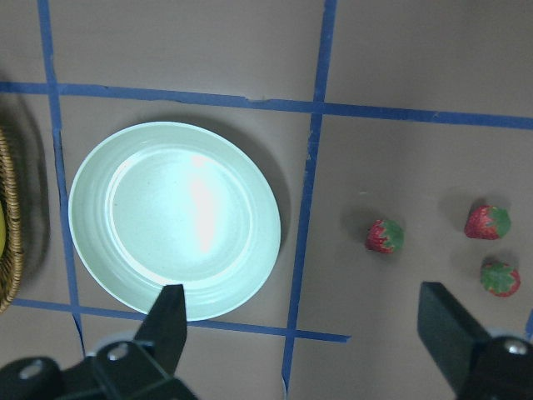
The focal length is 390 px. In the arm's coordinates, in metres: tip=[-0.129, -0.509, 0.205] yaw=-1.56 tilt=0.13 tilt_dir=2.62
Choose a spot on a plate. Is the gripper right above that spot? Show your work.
Plate: pixel (171, 206)
Going straight down, the gripper lands at: (304, 171)
Gap right in the picture ≈ -0.125 m
Gap up in the picture ≈ -0.033 m
Picture right, in the arm's axes = (cos(yaw), sin(yaw)) = (cos(-1.56), sin(-1.56)) = (0.011, -1.000)
Picture up, in the arm's axes = (-sin(yaw), cos(yaw)) = (1.000, 0.011)
Move = gap right · picture right + gap up · picture up = -0.125 · (0.011, -1.000) + (-0.033) · (1.000, 0.011) = (-0.034, 0.125) m
New position = tip + move = (-0.129, -0.509) + (-0.034, 0.125) = (-0.163, -0.384) m
Length of the move = √((-0.034)² + 0.125²) = 0.130 m
Lined up (within 0.02 m)? 0.130 ≥ 0.02, so no
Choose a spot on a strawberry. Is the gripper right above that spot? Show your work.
Strawberry: pixel (489, 222)
Going straight down, the gripper lands at: (304, 171)
Gap right in the picture ≈ 0.157 m
Gap up in the picture ≈ -0.038 m
Picture right, in the arm's axes = (cos(yaw), sin(yaw)) = (cos(-1.56), sin(-1.56)) = (0.011, -1.000)
Picture up, in the arm's axes = (-sin(yaw), cos(yaw)) = (1.000, 0.011)
Move = gap right · picture right + gap up · picture up = 0.157 · (0.011, -1.000) + (-0.038) · (1.000, 0.011) = (-0.036, -0.157) m
New position = tip + move = (-0.129, -0.509) + (-0.036, -0.157) = (-0.165, -0.666) m
Length of the move = √((-0.036)² + (-0.157)²) = 0.161 m
Lined up (within 0.02 m)? 0.161 ≥ 0.02, so no
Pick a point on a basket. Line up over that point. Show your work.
Basket: pixel (12, 258)
Going straight down, the gripper lands at: (304, 171)
Gap right in the picture ≈ -0.285 m
Gap up in the picture ≈ -0.083 m
Picture right, in the arm's axes = (cos(yaw), sin(yaw)) = (cos(-1.56), sin(-1.56)) = (0.011, -1.000)
Picture up, in the arm's axes = (-sin(yaw), cos(yaw)) = (1.000, 0.011)
Move = gap right · picture right + gap up · picture up = -0.285 · (0.011, -1.000) + (-0.083) · (1.000, 0.011) = (-0.086, 0.284) m
New position = tip + move = (-0.129, -0.509) + (-0.086, 0.284) = (-0.215, -0.225) m
Length of the move = √((-0.086)² + 0.284²) = 0.297 m
Lined up already (within 0.02 m)? 0.297 ≥ 0.02, so no
